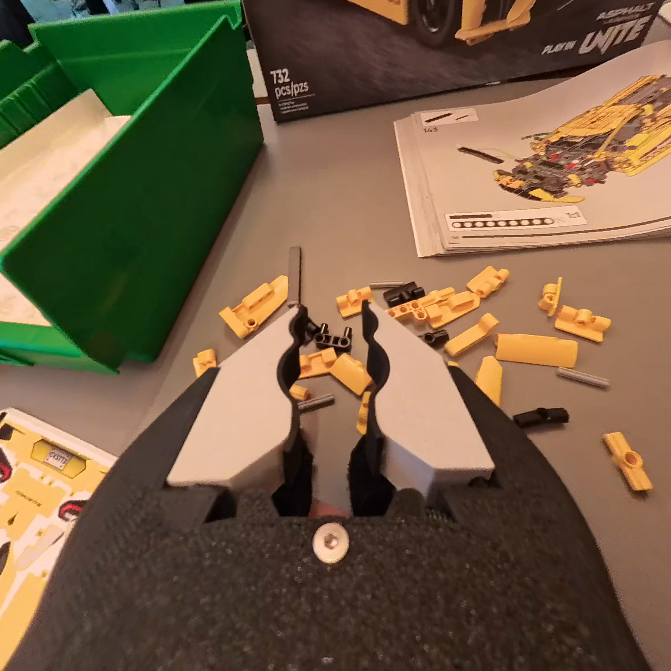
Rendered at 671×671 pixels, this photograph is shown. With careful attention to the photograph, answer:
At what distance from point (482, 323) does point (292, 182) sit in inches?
8.46

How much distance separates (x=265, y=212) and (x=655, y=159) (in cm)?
29.8

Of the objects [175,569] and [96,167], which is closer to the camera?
[175,569]

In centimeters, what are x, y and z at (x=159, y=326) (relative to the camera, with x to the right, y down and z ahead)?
(-11.6, -0.6, 20.0)

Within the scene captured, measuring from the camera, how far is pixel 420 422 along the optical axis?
0.076 metres

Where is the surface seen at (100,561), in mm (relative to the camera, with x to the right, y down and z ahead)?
(-40, 38, 51)

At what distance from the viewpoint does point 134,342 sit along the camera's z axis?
0.180 m

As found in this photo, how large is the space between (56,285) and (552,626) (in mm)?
185

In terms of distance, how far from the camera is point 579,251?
20.2 cm

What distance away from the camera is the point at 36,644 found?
4.3 centimetres

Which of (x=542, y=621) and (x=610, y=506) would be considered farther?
(x=610, y=506)

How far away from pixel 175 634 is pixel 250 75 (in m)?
0.362

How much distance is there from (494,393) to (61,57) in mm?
477

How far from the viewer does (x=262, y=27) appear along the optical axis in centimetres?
27.1

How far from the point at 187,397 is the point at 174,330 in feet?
0.497

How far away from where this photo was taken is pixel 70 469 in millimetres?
174

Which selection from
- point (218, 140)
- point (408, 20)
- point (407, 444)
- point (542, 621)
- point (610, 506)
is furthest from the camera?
point (408, 20)

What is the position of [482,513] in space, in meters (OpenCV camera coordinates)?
(0.028, 0.034, 0.057)

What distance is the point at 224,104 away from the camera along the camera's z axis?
23.6 cm

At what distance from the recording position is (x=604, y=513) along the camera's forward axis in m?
0.132

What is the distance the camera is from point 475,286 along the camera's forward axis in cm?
19.6

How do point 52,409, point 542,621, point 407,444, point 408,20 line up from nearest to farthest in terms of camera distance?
point 542,621
point 407,444
point 52,409
point 408,20
